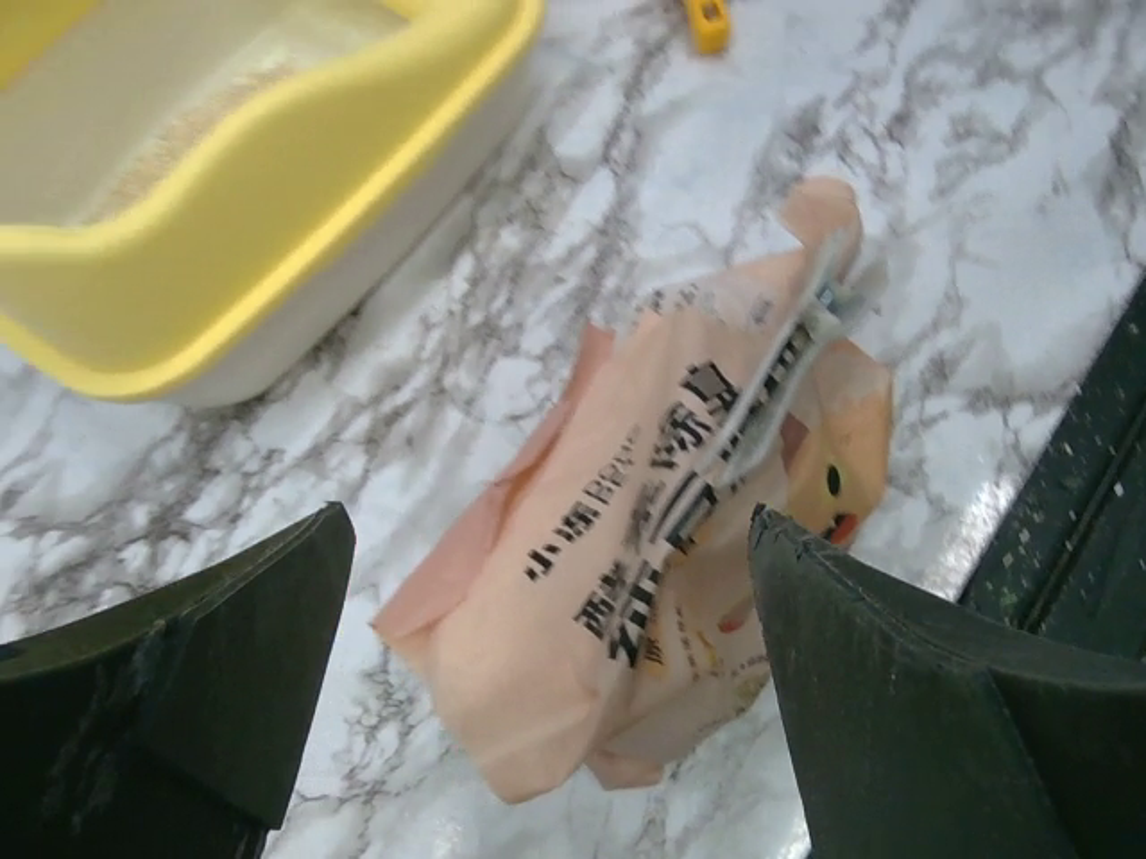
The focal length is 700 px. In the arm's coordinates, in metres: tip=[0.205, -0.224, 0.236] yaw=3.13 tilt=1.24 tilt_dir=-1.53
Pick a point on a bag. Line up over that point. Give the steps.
Bag: pixel (579, 627)
Where the gripper would land: (593, 583)
Offset right in the picture ≈ -0.004 m
Offset up in the picture ≈ -0.013 m
Picture right, in the arm's axes = (cos(yaw), sin(yaw)) = (cos(3.13), sin(3.13)) = (-1.000, 0.012)
Picture up, in the arm's axes = (-sin(yaw), cos(yaw)) = (-0.012, -1.000)
Move = offset right * picture right + offset up * picture up = -0.004 * (-1.000, 0.012) + (-0.013) * (-0.012, -1.000) = (0.004, 0.013) m
Target = tip + move = (0.205, -0.224) + (0.004, 0.013) = (0.209, -0.211) m
Distance to move = sqrt(0.004^2 + 0.013^2) = 0.014 m
Lined up before the move (within 0.02 m)? 0.014 < 0.02, so yes
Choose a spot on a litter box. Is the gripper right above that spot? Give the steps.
Litter box: pixel (221, 165)
Where the gripper would land: (593, 583)
Offset right in the picture ≈ -0.167 m
Offset up in the picture ≈ 0.189 m
Picture right, in the arm's axes = (cos(yaw), sin(yaw)) = (cos(3.13), sin(3.13)) = (-1.000, 0.012)
Picture up, in the arm's axes = (-sin(yaw), cos(yaw)) = (-0.012, -1.000)
Move = offset right * picture right + offset up * picture up = -0.167 * (-1.000, 0.012) + 0.189 * (-0.012, -1.000) = (0.165, -0.191) m
Target = tip + move = (0.205, -0.224) + (0.165, -0.191) = (0.370, -0.415) m
Distance to move = sqrt(0.165^2 + (-0.191)^2) = 0.252 m
Lined up (within 0.02 m)? 0.252 >= 0.02, so no
